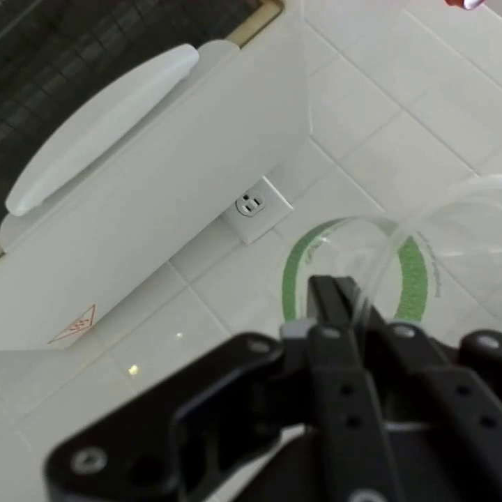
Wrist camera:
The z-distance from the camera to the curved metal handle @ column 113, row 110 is 28.7 centimetres.
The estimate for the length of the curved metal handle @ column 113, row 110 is 14.5 centimetres.
